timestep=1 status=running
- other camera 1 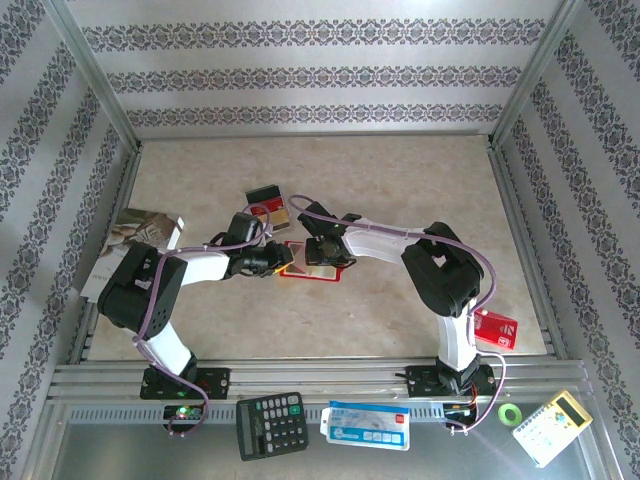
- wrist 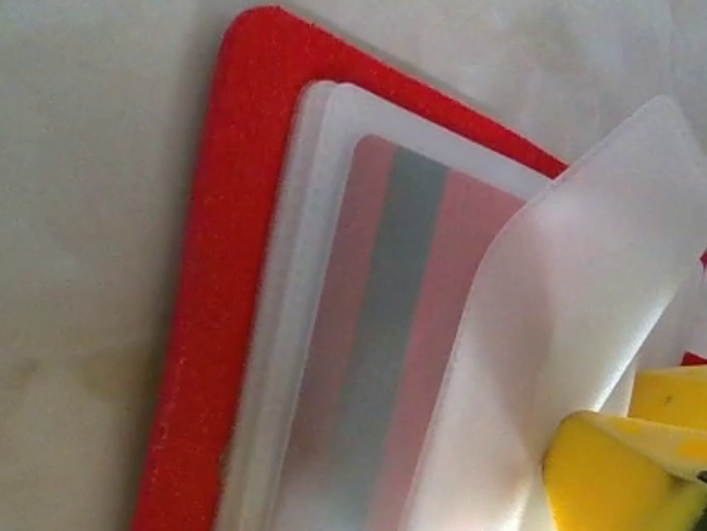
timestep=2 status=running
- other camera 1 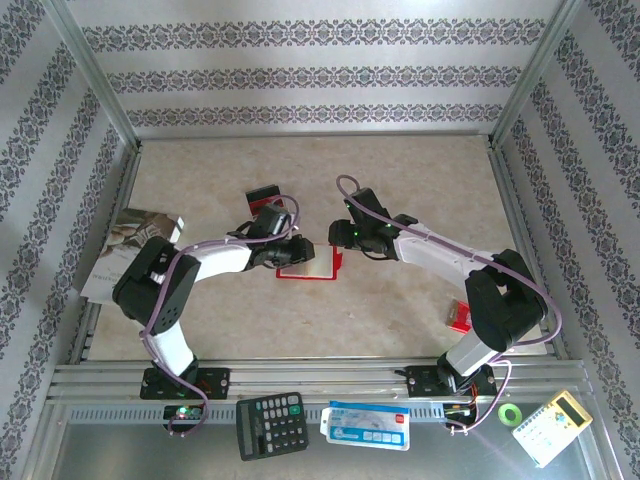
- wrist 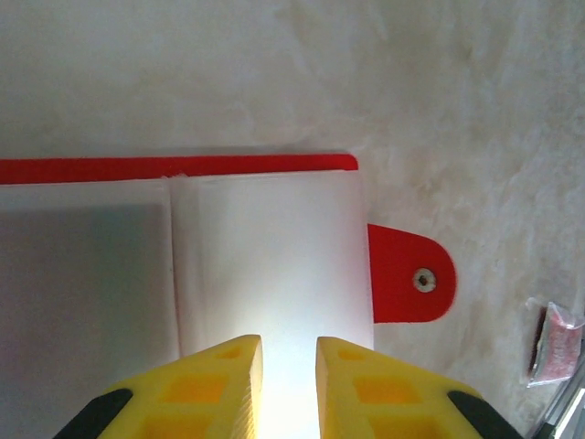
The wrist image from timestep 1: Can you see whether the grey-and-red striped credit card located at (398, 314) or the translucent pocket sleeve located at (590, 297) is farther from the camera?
The translucent pocket sleeve, by depth.

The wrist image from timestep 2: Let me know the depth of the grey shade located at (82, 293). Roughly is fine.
I'd estimate 86 mm.

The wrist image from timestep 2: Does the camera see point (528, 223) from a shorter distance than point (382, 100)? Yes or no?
no

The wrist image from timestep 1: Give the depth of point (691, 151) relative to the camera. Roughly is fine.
179 mm.

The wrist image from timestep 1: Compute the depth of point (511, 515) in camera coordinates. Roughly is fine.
The camera is 132 mm from point (511, 515).

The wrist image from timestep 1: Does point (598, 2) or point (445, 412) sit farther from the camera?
Point (598, 2) is more distant.

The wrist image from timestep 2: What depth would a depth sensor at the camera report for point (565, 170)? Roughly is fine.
Approximately 367 mm.

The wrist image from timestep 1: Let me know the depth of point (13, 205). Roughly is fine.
Point (13, 205) sits about 71 mm away.

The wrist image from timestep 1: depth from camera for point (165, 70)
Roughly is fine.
Roughly 80 mm.

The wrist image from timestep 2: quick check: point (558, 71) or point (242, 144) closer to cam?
It's point (242, 144).

